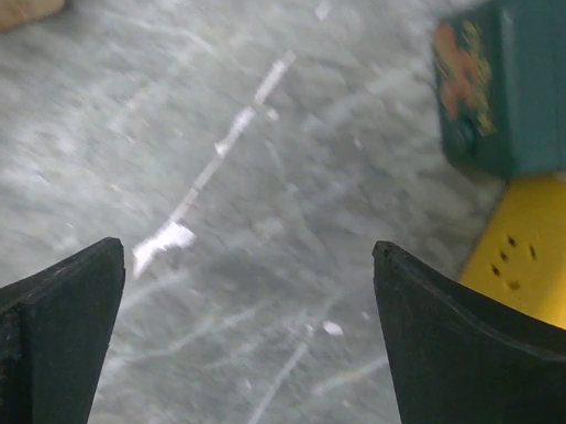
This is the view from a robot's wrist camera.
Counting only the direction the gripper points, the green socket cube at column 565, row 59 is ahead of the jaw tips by 0.03 m.
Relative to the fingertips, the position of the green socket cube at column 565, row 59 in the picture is higher.
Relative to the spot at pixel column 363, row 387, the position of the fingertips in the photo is higher.
